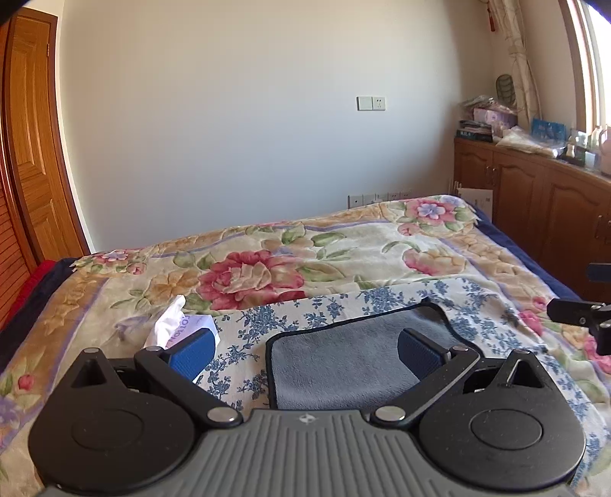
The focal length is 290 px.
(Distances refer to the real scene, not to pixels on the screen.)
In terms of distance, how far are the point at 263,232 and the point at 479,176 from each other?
4.148 feet

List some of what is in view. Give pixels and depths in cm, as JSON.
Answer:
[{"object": "grey towel", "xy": [344, 359], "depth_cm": 36.7}, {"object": "blue-flowered cloth", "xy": [306, 310], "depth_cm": 48.7}, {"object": "floral blanket", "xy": [267, 268], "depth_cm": 66.8}]

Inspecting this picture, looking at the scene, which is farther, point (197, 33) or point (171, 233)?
point (171, 233)

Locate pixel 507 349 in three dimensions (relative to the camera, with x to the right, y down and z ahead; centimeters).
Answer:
(29.8, 12.7, 33.6)

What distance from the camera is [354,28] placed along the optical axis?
1118 mm

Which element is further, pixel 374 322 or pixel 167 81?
pixel 167 81

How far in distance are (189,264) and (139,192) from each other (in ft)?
3.27

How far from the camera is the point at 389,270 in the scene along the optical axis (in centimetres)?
60.6

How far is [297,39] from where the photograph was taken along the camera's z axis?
3.693ft

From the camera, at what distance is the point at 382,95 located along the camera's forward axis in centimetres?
131.9

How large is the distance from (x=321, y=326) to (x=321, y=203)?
3.989 ft

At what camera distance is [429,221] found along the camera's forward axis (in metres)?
0.81

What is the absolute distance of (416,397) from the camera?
0.07 m

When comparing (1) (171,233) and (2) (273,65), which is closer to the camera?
(2) (273,65)

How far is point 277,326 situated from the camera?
46.1 cm

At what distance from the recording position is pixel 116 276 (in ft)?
2.16

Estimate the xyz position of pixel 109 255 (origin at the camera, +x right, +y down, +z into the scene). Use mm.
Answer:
(-638, -27, 753)

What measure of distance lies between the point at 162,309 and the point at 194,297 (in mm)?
76
